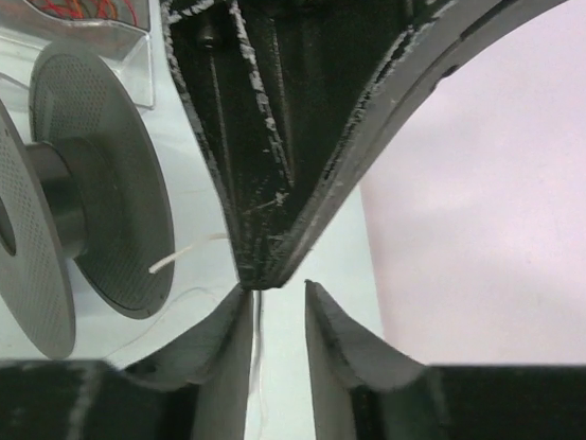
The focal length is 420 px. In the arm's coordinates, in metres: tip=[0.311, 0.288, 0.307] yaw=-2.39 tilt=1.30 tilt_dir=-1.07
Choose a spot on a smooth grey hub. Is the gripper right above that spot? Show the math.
Smooth grey hub: pixel (80, 193)
Going straight down, the gripper lands at: (54, 333)
Gap right in the image ~ -0.031 m, after correcting for the viewing angle (in raw pixels, the point is right of the landing spot)
Gap up in the image ~ 0.077 m
Image right, in the arm's axes = (cos(yaw), sin(yaw)) = (cos(-2.39), sin(-2.39)) = (-0.731, -0.683)
Image up, in the arm's axes = (-sin(yaw), cos(yaw)) = (0.683, -0.731)
Move = gap right * image right + gap up * image up = -0.031 * (-0.731, -0.683) + 0.077 * (0.683, -0.731) = (0.075, -0.035) m
Target = tip + move = (0.311, 0.288) + (0.075, -0.035) = (0.386, 0.253) m
Distance to move = sqrt(0.075**2 + (-0.035)**2) = 0.083 m
Lined up (within 0.02 m)? 0.083 >= 0.02, so no
